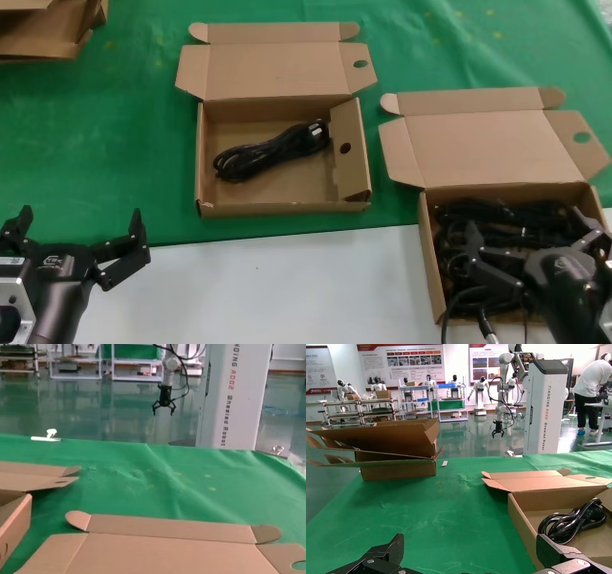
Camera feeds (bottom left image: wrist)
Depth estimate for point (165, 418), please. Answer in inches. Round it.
I'd say 128 inches.
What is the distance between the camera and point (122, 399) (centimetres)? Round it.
Depth: 394 centimetres.
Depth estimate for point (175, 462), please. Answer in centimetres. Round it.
71 centimetres from the camera.
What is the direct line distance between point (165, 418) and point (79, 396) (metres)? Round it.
roughly 1.27 metres
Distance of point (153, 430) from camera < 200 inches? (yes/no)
Yes.
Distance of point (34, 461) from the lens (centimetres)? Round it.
Its depth is about 68 centimetres.
